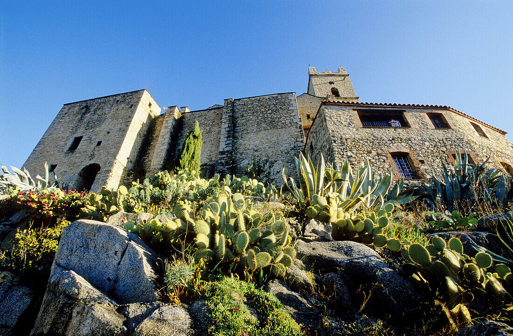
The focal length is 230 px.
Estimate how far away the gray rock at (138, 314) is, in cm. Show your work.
Edges: (127, 329), (160, 302)
True size ≈ 36.5 cm
Size in pixels = √((160 − 127)² + (329 − 302)²) = 43 px
Distance = focal length × true size / size in pixels = 230 × 36.5 / 43 = 195.2 cm
